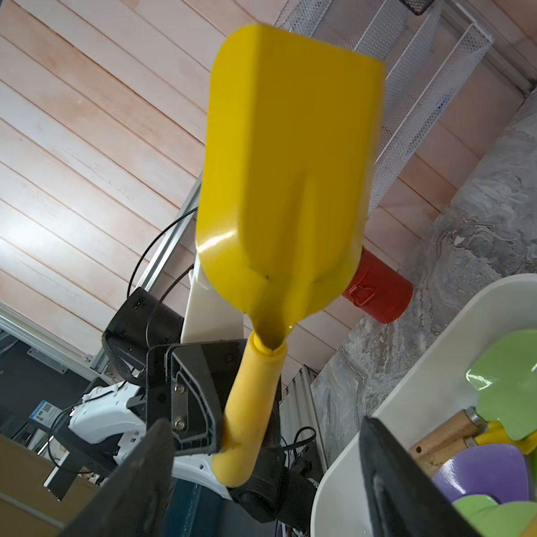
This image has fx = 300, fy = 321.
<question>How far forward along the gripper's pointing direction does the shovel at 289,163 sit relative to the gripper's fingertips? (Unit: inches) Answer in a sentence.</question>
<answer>Ignoring sideways offset, the shovel at 289,163 is ahead of the fingertips along the approach axis by 1.4 inches.</answer>
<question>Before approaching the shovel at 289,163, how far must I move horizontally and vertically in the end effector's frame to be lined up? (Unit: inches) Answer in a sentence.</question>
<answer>The sideways and vertical offset from the gripper's axis to the shovel at 289,163 is 0.2 inches to the right and 2.9 inches up.</answer>
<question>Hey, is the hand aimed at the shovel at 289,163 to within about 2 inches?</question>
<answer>Nope</answer>
